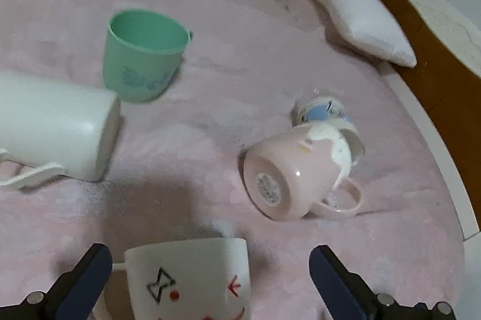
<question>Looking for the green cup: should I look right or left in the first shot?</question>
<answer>left</answer>
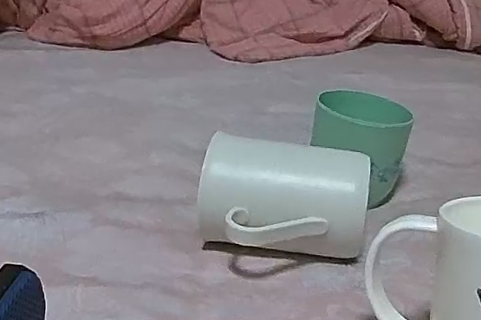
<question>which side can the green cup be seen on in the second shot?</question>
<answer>right</answer>
